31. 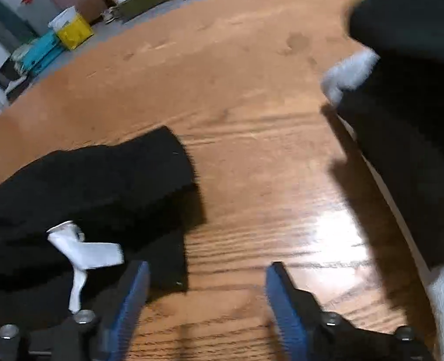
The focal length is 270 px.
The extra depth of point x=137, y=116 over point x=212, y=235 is 5.0 in.
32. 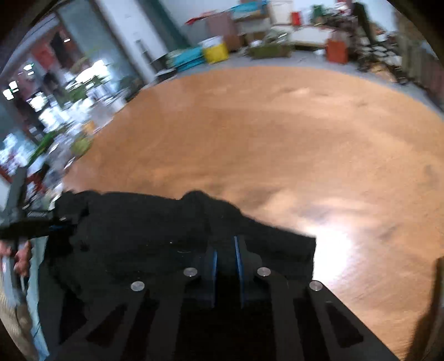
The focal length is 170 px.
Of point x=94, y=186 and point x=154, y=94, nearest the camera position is point x=94, y=186.
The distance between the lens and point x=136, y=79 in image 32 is 74.1 in.
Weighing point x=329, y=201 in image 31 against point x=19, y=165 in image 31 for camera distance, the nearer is point x=329, y=201 in image 31.
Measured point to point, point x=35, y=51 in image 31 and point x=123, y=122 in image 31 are 98.3 in apart.
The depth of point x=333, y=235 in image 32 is 5.9 in.
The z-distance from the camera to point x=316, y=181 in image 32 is 7.3 in.
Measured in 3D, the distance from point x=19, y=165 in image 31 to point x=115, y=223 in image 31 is 15.3 in.
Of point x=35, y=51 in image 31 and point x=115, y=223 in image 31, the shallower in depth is point x=115, y=223 in image 31.
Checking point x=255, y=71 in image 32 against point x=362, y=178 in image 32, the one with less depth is point x=362, y=178 in image 32.
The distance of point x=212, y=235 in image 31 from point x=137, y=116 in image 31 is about 8.2 in.
